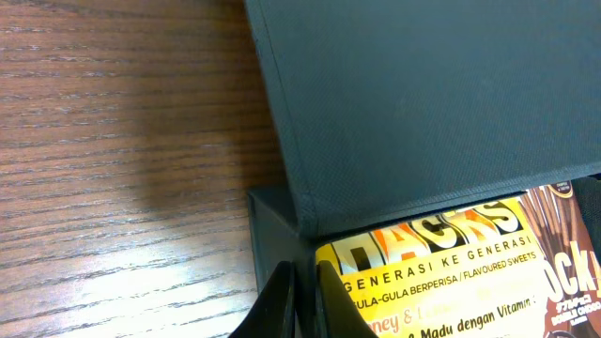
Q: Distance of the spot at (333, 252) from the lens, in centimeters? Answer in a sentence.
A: The estimated depth of the spot at (333, 252) from the camera is 10 centimeters.
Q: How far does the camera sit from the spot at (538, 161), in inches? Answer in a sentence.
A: The distance between the lens and the spot at (538, 161) is 4 inches.
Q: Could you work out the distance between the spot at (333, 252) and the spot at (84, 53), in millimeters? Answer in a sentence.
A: The distance from the spot at (333, 252) to the spot at (84, 53) is 125 millimeters.
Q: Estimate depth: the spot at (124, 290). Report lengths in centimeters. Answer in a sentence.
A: The spot at (124, 290) has a depth from the camera of 13 centimeters.
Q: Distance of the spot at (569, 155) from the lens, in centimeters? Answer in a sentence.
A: The spot at (569, 155) appears at a camera distance of 10 centimeters.
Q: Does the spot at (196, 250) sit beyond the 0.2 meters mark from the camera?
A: no
